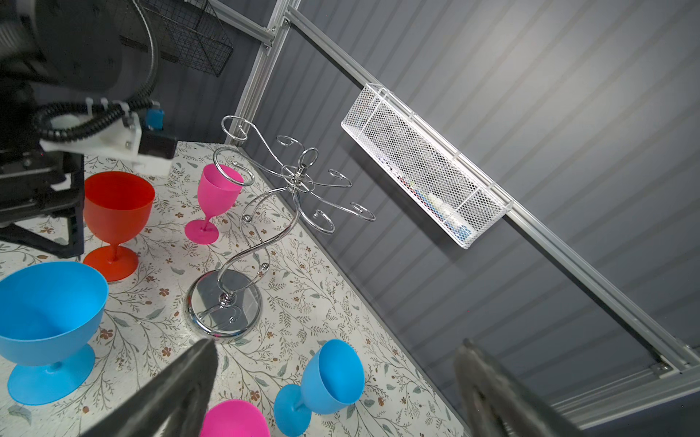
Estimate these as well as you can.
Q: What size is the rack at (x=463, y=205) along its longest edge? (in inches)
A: My estimate is 15.0 inches.
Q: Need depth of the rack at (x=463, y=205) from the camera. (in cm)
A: About 48.7 centimetres.
